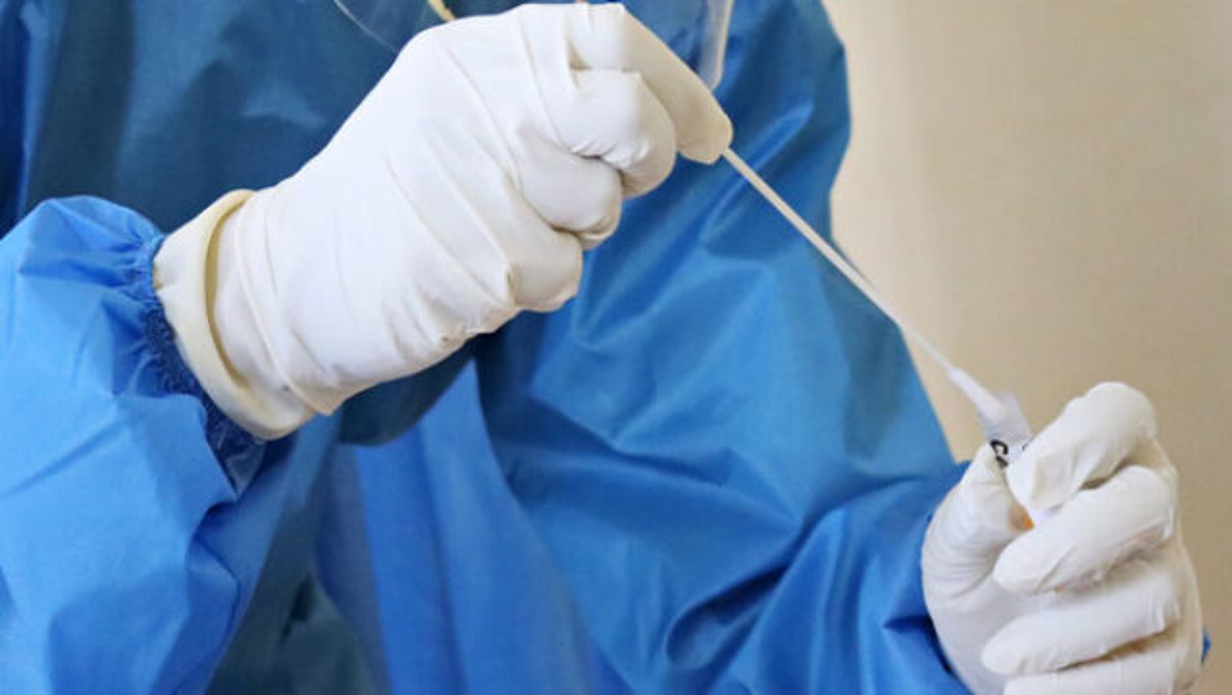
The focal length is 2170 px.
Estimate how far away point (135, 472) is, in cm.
73.9
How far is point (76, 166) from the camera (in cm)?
87.6
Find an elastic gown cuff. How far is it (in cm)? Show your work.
Position in the image: (183, 380)
Edge pixels: (133, 266), (247, 486)
Span in pixels = √((247 − 133)² + (486 − 266)²) = 248 px
Physical span ≈ 9.0 cm
Distance from the camera = focal length × physical span / span in pixels = 2170 × 9.0 / 248 = 78.8 cm
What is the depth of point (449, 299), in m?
0.758
